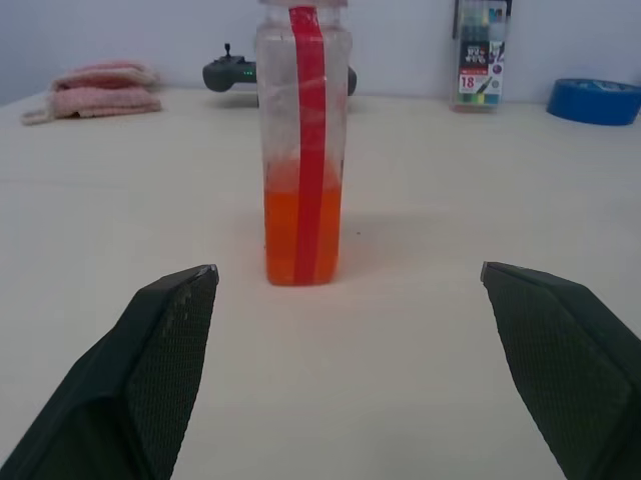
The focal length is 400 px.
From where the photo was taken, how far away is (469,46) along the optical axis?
58.0 centimetres

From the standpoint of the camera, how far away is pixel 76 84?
562 mm

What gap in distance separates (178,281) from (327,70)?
12.6 centimetres

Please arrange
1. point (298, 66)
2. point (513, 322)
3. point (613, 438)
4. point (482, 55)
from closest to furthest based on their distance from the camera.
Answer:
1. point (613, 438)
2. point (513, 322)
3. point (298, 66)
4. point (482, 55)

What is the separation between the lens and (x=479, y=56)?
1.902ft

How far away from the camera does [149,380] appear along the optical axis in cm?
6.3

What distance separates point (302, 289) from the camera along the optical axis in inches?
8.96

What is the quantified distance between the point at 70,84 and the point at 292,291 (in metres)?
0.543

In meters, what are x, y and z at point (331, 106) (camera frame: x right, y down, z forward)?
(0.005, -0.062, 0.181)

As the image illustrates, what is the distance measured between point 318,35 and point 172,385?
0.494 feet

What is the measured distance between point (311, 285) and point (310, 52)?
0.124 meters

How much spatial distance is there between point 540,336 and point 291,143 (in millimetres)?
140

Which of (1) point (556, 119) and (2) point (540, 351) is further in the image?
(1) point (556, 119)

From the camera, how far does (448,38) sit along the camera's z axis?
0.628m

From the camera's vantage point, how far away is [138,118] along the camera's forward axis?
0.516m

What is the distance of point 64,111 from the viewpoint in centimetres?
49.6

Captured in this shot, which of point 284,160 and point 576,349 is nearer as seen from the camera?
point 576,349

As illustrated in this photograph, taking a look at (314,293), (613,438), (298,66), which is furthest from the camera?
(314,293)

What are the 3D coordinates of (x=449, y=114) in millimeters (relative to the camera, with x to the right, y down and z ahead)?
(192, -190, 590)

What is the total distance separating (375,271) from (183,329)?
176 mm

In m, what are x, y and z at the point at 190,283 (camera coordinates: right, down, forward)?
(-0.028, 0.009, 0.085)

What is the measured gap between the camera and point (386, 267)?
0.248 meters

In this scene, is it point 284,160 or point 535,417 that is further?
point 284,160
